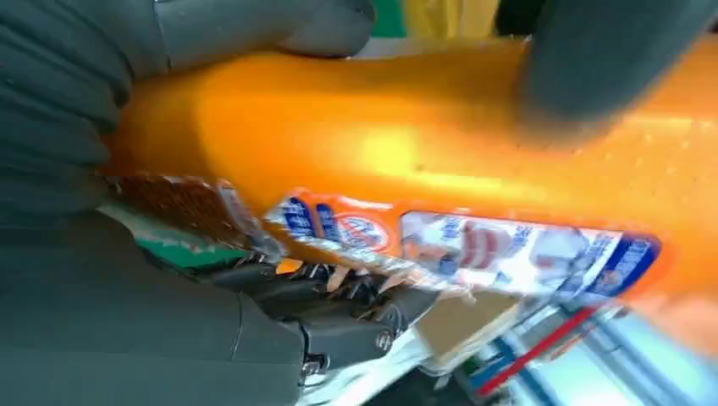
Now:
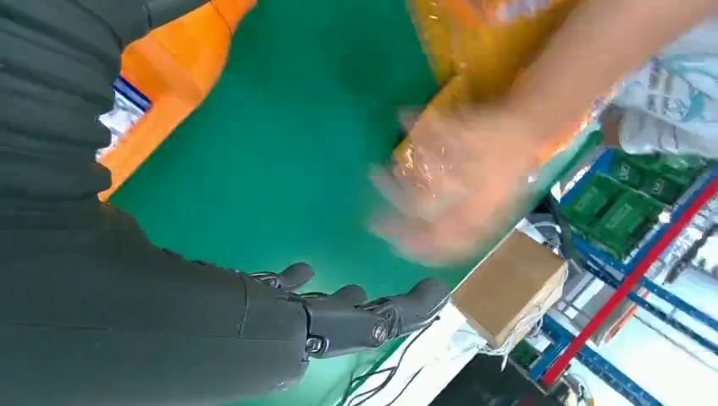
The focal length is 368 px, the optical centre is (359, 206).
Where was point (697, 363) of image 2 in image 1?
[622, 395]
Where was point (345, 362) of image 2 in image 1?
hidden
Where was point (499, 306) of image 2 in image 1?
[449, 331]
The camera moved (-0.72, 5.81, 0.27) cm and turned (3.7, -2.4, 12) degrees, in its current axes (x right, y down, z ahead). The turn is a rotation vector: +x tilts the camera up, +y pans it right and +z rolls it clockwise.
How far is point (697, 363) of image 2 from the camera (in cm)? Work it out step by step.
Match in image 1: (622, 395)
Lens distortion: small
Without the rotation = (622, 395) rotated by (-3.7, 2.4, -12) degrees = (694, 368)
Shift in y = 368 - 363 = 5 px, too small to triangulate
Depth ≈ 386.8 cm
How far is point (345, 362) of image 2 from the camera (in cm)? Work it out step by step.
Match in image 1: hidden, so can't triangulate
Depth ≈ 64.2 cm
